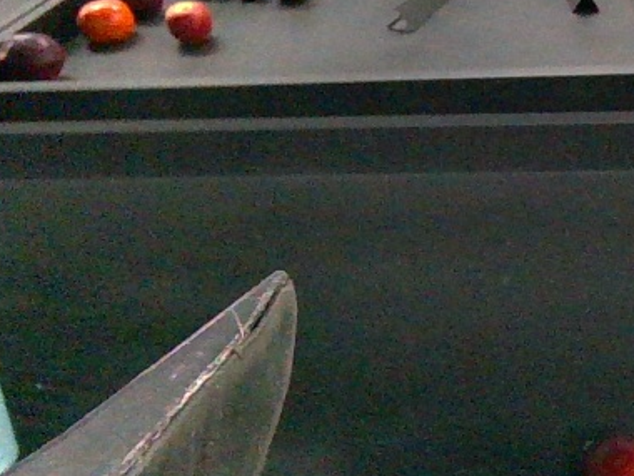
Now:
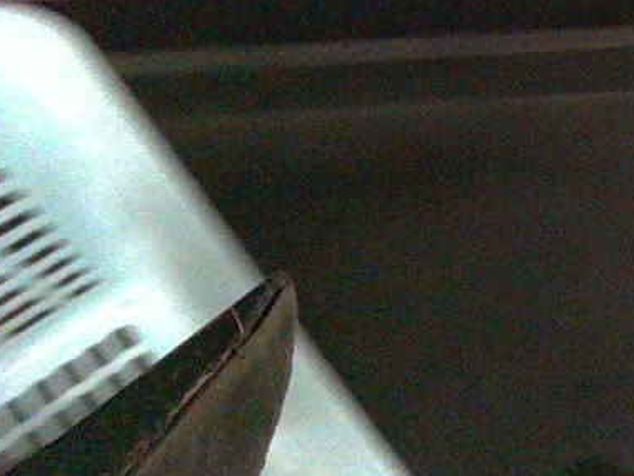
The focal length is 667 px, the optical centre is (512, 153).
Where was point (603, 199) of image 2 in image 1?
[631, 243]
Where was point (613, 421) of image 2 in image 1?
[627, 398]
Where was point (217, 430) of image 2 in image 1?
on the gripper
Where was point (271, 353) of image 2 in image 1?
on the gripper
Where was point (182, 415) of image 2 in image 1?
on the gripper
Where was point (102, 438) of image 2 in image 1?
on the gripper
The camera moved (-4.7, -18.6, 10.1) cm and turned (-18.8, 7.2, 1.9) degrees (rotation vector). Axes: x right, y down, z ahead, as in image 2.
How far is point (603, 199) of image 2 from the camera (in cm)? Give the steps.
Match in image 1: (631, 243)
Lens distortion: small
Corrected for the turn = (631, 243) rotated by (18.8, -7.2, -1.9) degrees = (545, 19)
Parallax in y = 19 - 199 = -180 px
Pixels from centre = 19 - 153 = -134 px
Depth = (focal length * move down - pixels from centre * move ahead) / parallax = (667 * (-18.6) - (-134) * 10.1) / (-180) = (-12406.2 - (-1353.4)) / (-180) = -11052.8 / (-180) = 61.4 cm
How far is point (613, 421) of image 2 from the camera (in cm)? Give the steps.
Match in image 1: (627, 398)
Lens distortion: small
Corrected for the turn = (627, 398) rotated by (18.8, -7.2, -1.9) degrees = (541, 165)
Parallax in y = 165 - 421 = -256 px
Pixels from centre = 165 - 153 = 12 px
Depth = (focal length * move down - pixels from centre * move ahead) / parallax = (667 * (-18.6) - 12 * 10.1) / (-256) = (-12406.2 - 121.2) / (-256) = -12527.4 / (-256) = 48.9 cm
